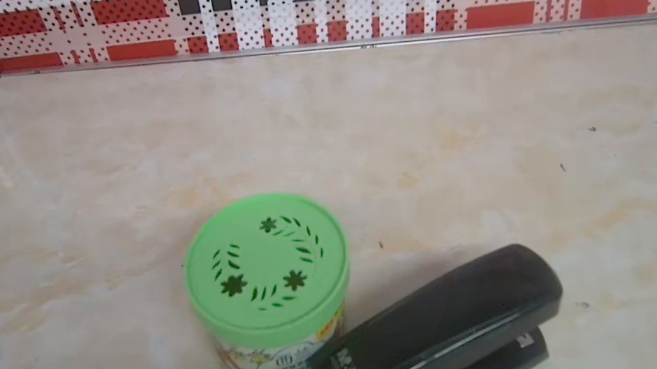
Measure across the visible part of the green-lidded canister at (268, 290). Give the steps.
True span ≈ 6.2 cm
Opposite edges: (188, 290), (346, 290)
Apparent span = 346 − 188 = 158 px
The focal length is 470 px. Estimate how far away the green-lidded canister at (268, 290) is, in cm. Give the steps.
Distance = focal length × true span / apparent span = 470 × 6.2 / 158 = 18.4 cm
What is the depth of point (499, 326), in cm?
17.5
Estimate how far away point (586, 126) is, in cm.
32.1
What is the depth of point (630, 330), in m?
0.214
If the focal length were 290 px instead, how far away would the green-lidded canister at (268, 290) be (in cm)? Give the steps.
Distance = focal length × true span / apparent span = 290 × 6.2 / 158 = 11.4 cm
